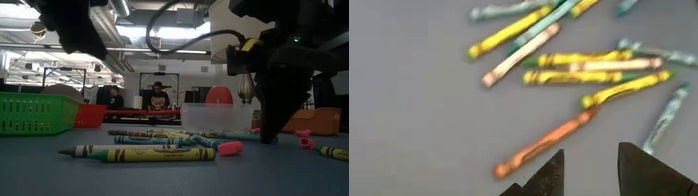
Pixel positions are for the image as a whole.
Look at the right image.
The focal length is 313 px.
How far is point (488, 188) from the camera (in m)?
0.215
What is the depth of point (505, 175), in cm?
21.5
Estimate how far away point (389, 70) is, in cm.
24.2
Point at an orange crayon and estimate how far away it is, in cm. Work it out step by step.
Position in the image: (543, 144)
Endpoints: (494, 175), (598, 110)
Size in the image = √((598 − 494)² + (175 − 110)²) = 123 px
Physical size ≈ 9.1 cm
Depth = focal length × physical size / size in the image = 313 × 9.1 / 123 = 23.2 cm
